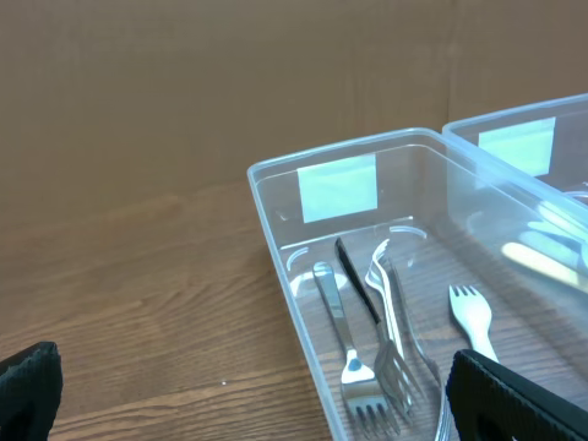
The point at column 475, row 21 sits 0.584 meters from the camera.
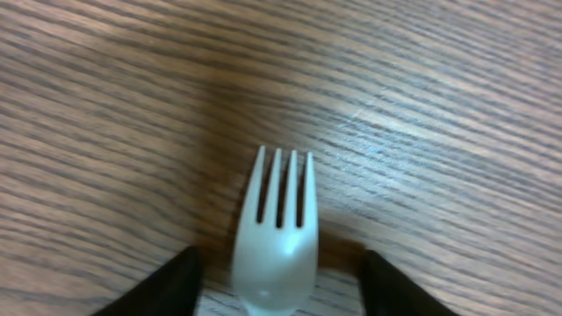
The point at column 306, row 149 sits 0.096 meters from the camera.
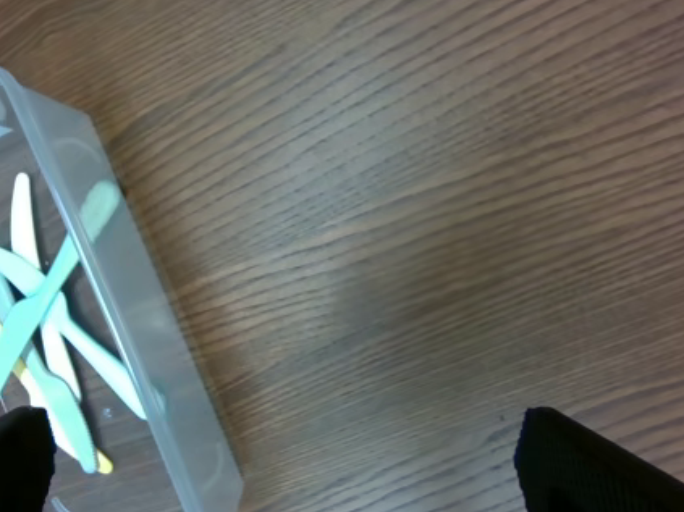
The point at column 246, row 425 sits 0.366 meters from the camera.
